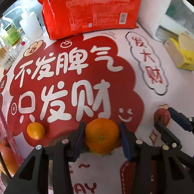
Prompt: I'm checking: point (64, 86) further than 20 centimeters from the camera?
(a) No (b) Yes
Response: a

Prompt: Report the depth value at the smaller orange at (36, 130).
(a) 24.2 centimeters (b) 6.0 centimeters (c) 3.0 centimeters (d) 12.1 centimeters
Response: d

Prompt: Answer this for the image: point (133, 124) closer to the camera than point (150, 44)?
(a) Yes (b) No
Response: a

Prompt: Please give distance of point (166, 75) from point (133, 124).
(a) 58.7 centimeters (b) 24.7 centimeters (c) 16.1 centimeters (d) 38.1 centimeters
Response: c

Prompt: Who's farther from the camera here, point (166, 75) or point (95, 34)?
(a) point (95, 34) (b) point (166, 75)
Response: a

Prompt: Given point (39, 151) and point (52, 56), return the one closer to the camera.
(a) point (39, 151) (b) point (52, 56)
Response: a

